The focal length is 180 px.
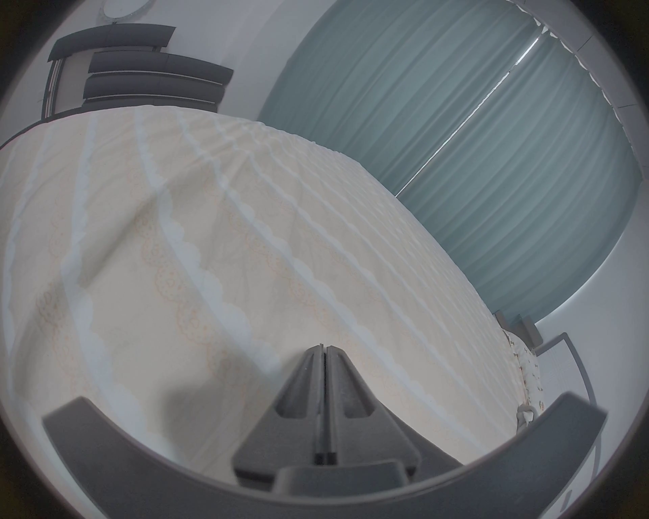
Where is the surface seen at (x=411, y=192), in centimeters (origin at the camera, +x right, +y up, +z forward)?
(64.6, 49.8, 116.2)

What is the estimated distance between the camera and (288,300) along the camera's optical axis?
0.431 ft

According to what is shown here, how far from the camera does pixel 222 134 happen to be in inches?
9.52

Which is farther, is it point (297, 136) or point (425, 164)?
point (425, 164)

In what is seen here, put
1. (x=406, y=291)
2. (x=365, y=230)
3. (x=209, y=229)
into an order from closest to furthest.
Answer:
(x=209, y=229) < (x=406, y=291) < (x=365, y=230)

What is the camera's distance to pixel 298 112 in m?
1.365

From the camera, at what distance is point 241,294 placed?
4.41 inches

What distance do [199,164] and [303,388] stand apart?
239 millimetres

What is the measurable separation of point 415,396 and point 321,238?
8.03 inches

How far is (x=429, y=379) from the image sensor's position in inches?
6.39

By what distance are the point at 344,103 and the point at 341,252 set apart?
62.37 inches

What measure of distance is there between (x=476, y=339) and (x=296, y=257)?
513 millimetres

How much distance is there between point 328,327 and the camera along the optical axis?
0.136 metres

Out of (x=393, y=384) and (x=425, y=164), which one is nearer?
(x=393, y=384)

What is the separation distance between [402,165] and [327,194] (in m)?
1.138

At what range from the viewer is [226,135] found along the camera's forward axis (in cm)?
24.9

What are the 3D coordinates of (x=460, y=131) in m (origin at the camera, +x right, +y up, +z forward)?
(0.926, 0.874, 0.826)

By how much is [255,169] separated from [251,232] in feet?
0.443

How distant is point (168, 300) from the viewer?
0.080 m

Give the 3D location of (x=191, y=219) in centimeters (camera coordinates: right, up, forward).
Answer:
(-10.8, 3.4, 12.1)

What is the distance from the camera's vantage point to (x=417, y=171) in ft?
3.568

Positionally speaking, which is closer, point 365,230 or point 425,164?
point 365,230

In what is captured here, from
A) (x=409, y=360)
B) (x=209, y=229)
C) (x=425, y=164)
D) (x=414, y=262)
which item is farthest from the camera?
(x=425, y=164)
